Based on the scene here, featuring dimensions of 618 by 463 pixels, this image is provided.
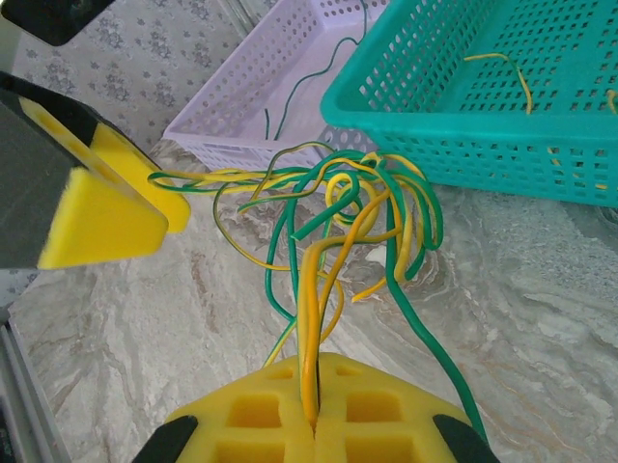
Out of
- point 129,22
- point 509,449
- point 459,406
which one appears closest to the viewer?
point 509,449

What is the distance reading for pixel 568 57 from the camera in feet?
1.070

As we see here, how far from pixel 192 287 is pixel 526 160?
12.73 inches

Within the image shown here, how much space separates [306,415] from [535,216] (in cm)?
25.9

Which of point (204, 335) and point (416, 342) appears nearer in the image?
point (416, 342)

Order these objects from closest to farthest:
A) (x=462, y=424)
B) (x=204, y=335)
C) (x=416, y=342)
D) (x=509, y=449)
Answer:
(x=462, y=424), (x=509, y=449), (x=416, y=342), (x=204, y=335)

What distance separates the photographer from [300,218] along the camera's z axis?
379 mm

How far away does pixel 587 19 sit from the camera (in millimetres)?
341

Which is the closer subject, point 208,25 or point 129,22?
point 129,22

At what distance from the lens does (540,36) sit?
1.177ft

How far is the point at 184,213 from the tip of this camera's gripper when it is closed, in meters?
0.124

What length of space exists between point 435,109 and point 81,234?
32.6 centimetres

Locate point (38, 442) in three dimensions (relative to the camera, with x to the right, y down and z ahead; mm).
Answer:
(-273, 212, 376)

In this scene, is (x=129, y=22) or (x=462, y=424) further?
(x=129, y=22)

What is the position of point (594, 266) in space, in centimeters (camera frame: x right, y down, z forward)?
(17.4, 2.1, 22.8)

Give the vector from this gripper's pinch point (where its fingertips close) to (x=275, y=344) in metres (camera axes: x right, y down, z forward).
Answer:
(-0.028, 0.053, 0.201)

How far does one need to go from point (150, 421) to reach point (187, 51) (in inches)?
26.18

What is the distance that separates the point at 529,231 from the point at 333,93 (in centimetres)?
17.2

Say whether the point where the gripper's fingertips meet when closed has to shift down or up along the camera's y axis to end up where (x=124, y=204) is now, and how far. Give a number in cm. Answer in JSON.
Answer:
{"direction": "up", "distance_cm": 4.4}

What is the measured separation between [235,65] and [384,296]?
1.266 feet

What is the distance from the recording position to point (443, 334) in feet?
0.816

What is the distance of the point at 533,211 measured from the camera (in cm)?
26.7

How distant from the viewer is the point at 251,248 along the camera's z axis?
0.389 m

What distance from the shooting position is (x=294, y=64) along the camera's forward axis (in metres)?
0.575

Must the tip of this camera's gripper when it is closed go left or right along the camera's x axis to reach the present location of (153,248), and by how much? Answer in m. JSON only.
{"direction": "left", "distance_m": 0.059}

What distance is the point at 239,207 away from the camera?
403mm

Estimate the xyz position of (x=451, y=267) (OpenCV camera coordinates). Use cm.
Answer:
(10.2, 2.6, 27.2)
